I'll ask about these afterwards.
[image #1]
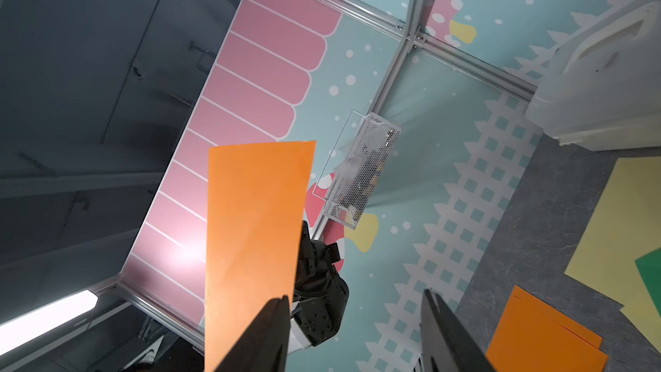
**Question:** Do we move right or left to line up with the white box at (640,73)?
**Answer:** right

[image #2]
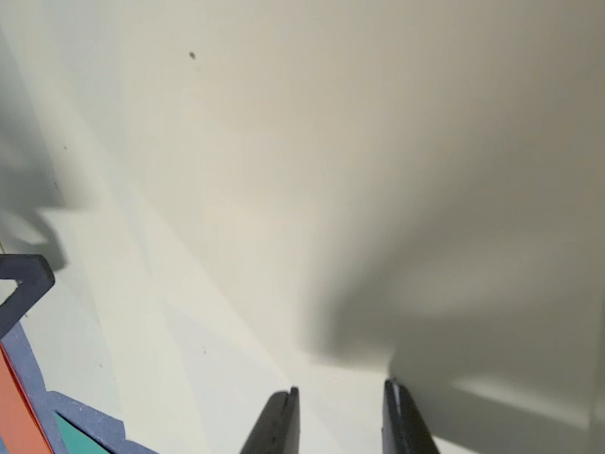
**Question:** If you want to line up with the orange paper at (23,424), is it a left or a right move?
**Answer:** left

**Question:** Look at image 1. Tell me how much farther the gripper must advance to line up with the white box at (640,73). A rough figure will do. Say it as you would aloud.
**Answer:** twenty-three centimetres

